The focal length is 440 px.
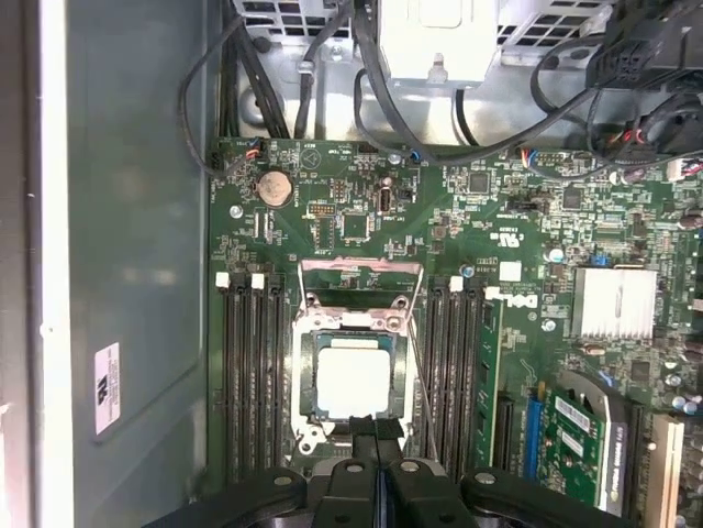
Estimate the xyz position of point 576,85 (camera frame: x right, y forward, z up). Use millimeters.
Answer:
(145, 277, 118)

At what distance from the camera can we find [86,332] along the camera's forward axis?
146 millimetres

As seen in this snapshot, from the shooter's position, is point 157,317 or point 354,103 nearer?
point 157,317

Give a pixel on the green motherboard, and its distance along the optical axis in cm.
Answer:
(516, 231), 26.8 cm

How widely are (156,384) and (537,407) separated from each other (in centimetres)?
21.9

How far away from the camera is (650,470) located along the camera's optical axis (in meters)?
0.28

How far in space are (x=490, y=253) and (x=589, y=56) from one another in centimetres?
14.1

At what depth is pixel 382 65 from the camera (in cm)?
18.7

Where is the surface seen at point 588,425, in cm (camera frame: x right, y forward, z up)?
(11.8, 21.4, -7.8)

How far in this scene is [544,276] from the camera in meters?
0.27

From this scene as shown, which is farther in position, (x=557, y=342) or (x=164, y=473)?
(x=557, y=342)

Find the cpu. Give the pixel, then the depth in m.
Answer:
(354, 381), 0.266 m

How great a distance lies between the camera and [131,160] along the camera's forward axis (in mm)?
172

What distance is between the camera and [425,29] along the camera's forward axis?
0.586 feet

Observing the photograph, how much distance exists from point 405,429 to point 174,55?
0.25m

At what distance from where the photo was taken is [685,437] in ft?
0.90

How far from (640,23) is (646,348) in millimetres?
193

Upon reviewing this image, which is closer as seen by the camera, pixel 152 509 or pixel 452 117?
pixel 152 509

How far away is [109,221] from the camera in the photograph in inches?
6.17
